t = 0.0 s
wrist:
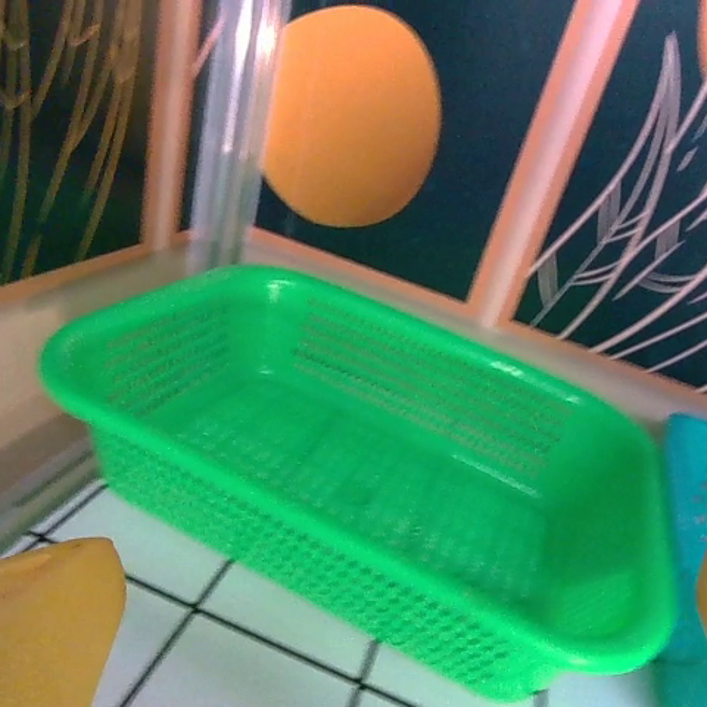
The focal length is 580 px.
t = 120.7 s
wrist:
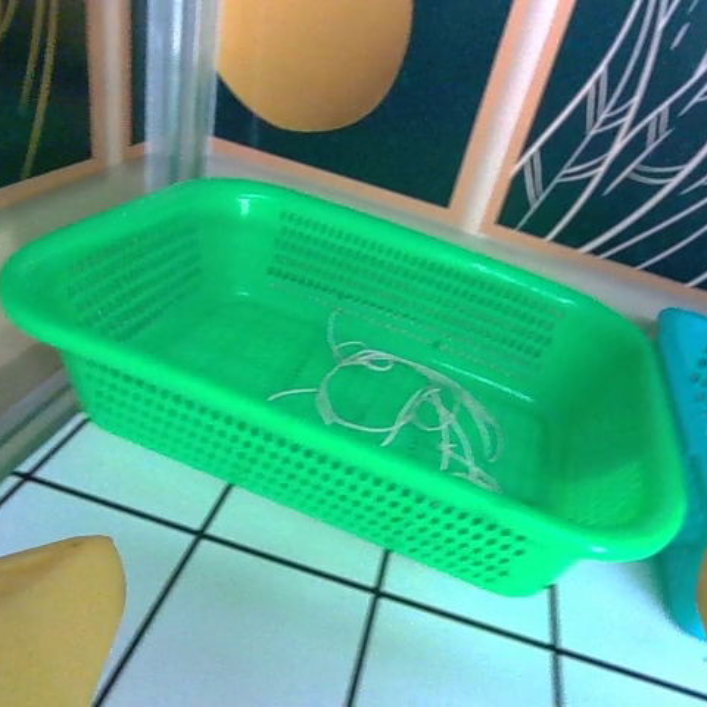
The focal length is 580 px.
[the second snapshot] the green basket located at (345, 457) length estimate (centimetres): 36.8
